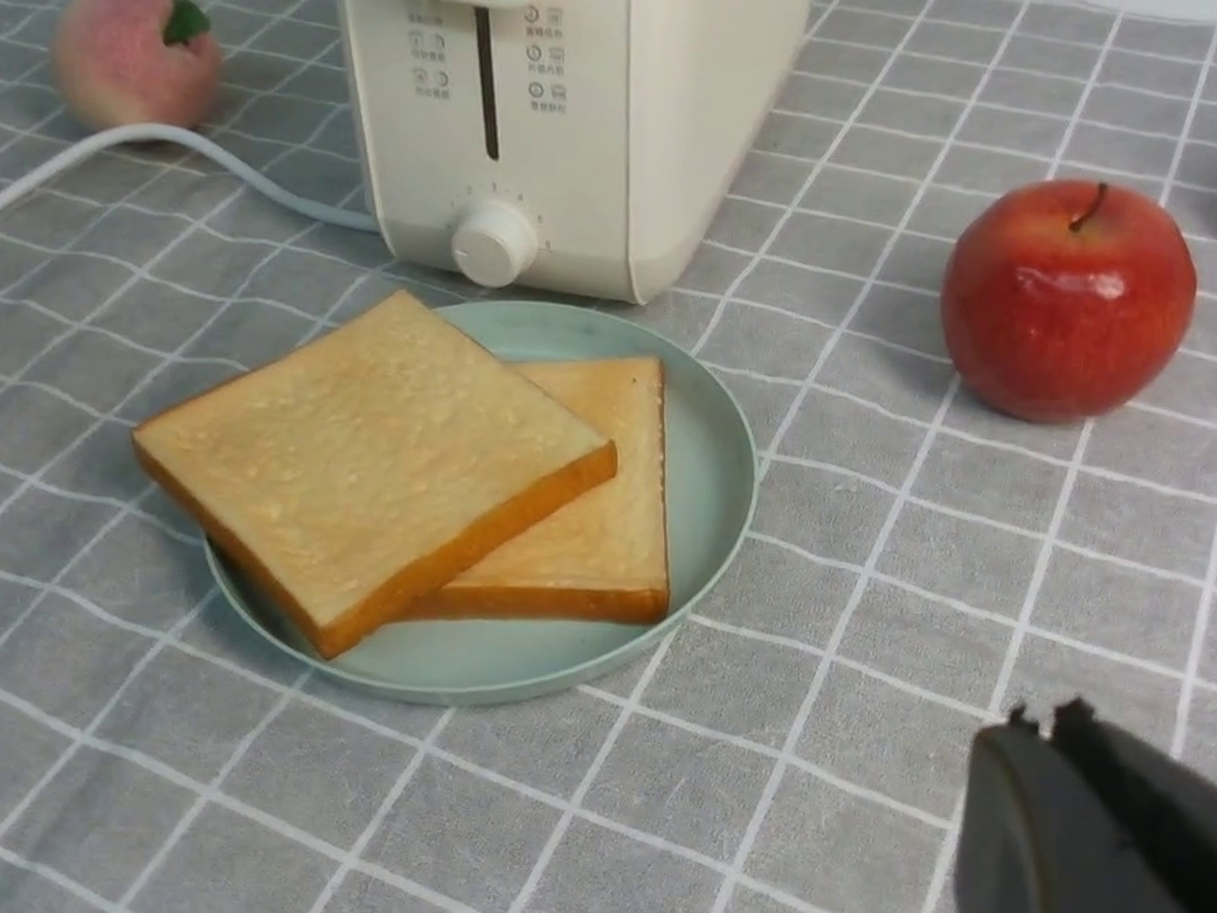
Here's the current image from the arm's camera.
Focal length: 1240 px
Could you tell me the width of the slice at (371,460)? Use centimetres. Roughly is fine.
11 cm
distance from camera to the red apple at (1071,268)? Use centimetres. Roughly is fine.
40 cm
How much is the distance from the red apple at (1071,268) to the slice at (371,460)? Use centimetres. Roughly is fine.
23 cm
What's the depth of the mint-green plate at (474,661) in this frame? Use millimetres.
381 mm
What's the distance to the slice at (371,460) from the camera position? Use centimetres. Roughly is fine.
40 cm
